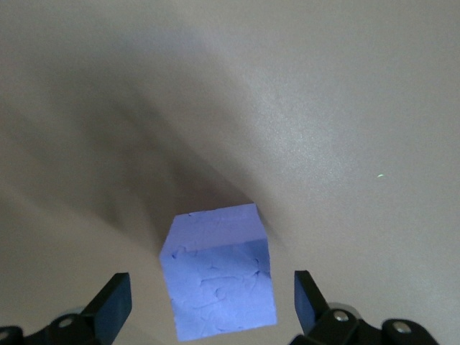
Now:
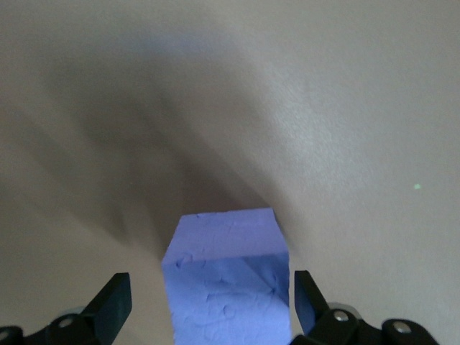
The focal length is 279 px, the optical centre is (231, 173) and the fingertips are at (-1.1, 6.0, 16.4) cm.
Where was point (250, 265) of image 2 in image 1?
[235, 252]
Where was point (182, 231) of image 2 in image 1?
[176, 228]
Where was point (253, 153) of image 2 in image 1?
[234, 156]
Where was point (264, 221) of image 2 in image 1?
[247, 214]
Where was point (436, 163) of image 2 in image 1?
[395, 154]
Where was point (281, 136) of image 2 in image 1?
[258, 139]
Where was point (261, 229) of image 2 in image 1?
[245, 221]
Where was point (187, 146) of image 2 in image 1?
[175, 150]
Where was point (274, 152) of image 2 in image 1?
[253, 154]
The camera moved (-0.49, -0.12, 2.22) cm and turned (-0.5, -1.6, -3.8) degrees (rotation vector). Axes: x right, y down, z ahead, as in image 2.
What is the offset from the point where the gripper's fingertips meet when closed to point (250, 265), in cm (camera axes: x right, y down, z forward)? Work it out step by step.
Match in image 1: (235, 252)
Lens distortion: small
With the camera's turn undone = (235, 252) rotated by (0.5, 1.6, 3.8) degrees = (238, 250)
Shift in y = 250 - 265 = -15 px
Pixels from centre = 250 - 173 = 77 px
Depth = (focal length * move down - pixels from centre * move ahead) / shift = (279 * (-0.12) - 77 * 2.22) / (-15) = (-33.48 - 170.94) / (-15) = -204.42 / (-15) = 13.6 cm
Right of the camera = (x - centre x) * depth / focal length = (250 - 231) * 13.6 / 279 = 0.9 cm
Down from the camera = (y - centre y) * depth / focal length = (265 - 173) * 13.6 / 279 = 4.5 cm
Offset = (right, down, depth) - fingertips = (0.9, 4.5, 13.6) - (-1.1, 6.0, 16.4) = (2.0, -1.5, -2.8) cm
Would the fingertips close on that exact spot? maybe
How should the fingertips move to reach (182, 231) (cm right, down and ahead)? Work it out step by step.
Match in image 1: (176, 228)
Lens distortion: small
With the camera's turn undone = (176, 228) rotated by (0.5, 1.6, 3.8) degrees = (181, 222)
Shift in y = 222 - 231 = -9 px, too small to triangulate
Depth: about 16.0 cm
Right of the camera = (x - centre x) * depth / focal length = (182 - 231) * 16.0 / 279 = -2.8 cm
Down from the camera = (y - centre y) * depth / focal length = (231 - 173) * 16.0 / 279 = 3.3 cm
Offset = (right, down, depth) - fingertips = (-2.8, 3.3, 16.0) - (-1.1, 6.0, 16.4) = (-1.7, -2.7, -0.4) cm
Would the fingertips close on that exact spot? no
